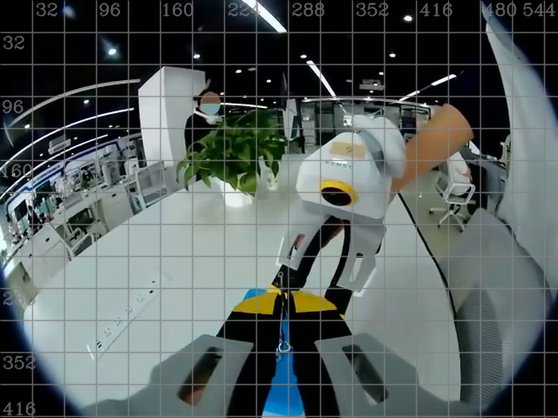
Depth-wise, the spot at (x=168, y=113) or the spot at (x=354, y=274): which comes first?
the spot at (x=354, y=274)

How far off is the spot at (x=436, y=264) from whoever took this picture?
1 foot

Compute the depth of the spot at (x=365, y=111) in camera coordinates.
16 feet

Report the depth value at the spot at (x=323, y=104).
17 feet

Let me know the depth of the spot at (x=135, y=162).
8 feet

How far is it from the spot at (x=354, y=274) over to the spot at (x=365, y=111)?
21 feet

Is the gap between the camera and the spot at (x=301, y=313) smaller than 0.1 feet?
no

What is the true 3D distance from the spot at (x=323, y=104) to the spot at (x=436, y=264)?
20 feet

